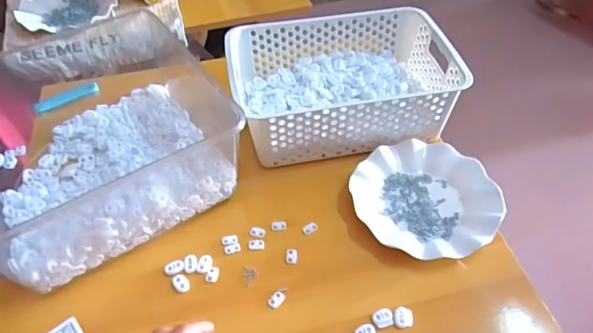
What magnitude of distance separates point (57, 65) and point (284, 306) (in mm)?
643

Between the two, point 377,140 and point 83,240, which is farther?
point 377,140

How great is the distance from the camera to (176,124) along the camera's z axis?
24.72 inches

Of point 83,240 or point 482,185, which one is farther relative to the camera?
point 482,185

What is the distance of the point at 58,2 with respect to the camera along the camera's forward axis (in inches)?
35.51

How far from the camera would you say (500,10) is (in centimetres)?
191.2

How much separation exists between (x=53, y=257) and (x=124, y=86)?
0.339 metres

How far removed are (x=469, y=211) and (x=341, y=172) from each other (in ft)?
0.582

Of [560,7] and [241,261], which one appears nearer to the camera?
[241,261]

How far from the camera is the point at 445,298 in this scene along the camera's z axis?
1.562 ft

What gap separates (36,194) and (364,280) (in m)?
0.430

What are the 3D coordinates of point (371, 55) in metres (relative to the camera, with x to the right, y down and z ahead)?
(0.123, -0.182, 0.711)

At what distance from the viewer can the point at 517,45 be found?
1.911 m

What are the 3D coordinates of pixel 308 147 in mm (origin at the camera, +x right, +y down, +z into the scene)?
(16, -26, 593)

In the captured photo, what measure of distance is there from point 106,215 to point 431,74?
1.606 ft

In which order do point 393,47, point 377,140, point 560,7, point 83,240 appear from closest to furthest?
point 83,240
point 377,140
point 393,47
point 560,7

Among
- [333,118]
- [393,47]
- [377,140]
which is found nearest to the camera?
[333,118]

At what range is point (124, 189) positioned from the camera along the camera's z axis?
0.542m

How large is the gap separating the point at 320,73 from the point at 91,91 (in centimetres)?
38.2

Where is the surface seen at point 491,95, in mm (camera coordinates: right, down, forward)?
(944, -343, 2083)

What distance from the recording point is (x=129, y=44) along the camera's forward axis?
33.51 inches

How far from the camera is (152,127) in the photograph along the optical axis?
2.079 feet

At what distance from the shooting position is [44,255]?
1.576ft
